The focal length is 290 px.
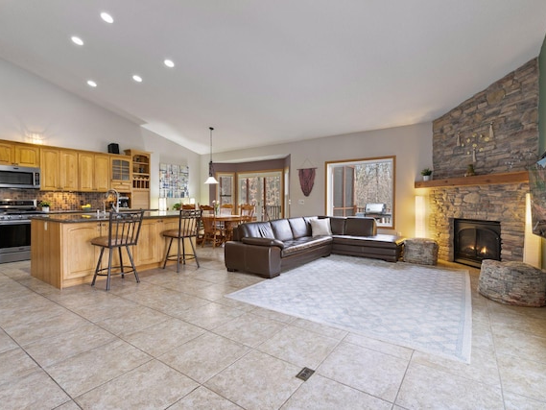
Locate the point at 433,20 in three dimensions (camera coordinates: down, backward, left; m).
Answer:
(-2.15, -3.35, -1.87)

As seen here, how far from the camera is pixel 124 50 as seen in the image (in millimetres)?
4887

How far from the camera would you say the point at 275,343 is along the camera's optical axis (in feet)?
7.86

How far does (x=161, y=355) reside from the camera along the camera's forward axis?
7.19 ft

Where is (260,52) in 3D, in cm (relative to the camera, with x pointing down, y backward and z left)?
(-230, -435, 19)

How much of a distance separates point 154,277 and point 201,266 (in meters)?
0.89

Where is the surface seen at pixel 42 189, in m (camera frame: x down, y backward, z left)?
(-0.33, -6.17, 4.92)

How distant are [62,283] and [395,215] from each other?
20.6ft

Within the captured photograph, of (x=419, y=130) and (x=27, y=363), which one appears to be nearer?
(x=27, y=363)

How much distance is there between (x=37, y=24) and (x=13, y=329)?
4714 millimetres

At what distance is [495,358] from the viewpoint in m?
2.18

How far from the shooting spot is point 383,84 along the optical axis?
4829mm

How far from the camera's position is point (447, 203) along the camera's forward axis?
5.65m

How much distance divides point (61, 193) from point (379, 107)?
7.32 m

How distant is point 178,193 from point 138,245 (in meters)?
4.85

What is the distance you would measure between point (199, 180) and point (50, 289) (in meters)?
6.67

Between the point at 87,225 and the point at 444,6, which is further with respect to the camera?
the point at 87,225

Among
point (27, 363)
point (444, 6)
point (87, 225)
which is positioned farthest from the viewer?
point (87, 225)

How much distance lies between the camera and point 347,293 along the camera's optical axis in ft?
12.1

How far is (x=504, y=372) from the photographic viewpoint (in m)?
2.01

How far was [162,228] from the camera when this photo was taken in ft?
16.5

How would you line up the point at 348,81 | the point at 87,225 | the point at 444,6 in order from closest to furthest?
1. the point at 444,6
2. the point at 87,225
3. the point at 348,81

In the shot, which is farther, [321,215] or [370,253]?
[321,215]
